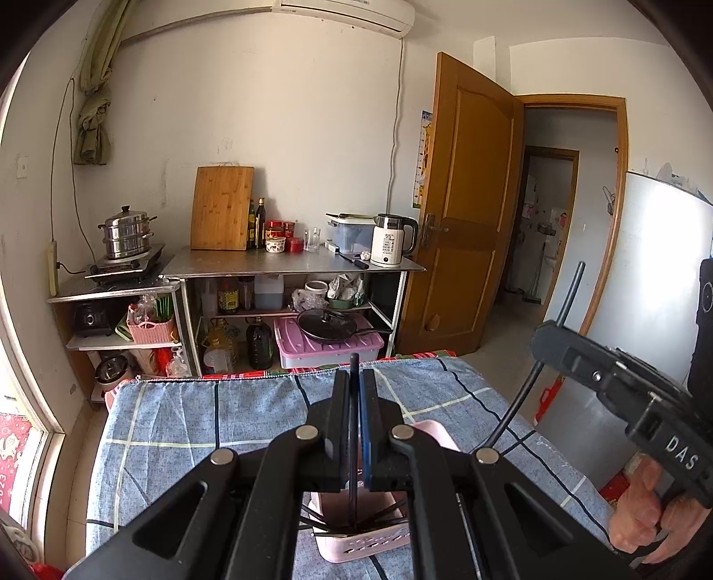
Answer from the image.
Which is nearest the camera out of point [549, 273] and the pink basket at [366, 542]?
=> pink basket at [366, 542]
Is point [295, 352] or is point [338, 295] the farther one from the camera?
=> point [338, 295]
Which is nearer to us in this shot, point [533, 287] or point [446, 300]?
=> point [446, 300]
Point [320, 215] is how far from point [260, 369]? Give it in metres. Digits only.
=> 0.96
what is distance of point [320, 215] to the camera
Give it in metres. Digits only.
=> 1.47
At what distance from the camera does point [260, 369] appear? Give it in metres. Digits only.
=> 1.54
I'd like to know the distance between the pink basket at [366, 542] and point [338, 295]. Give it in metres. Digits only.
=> 1.39
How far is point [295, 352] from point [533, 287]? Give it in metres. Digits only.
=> 3.66
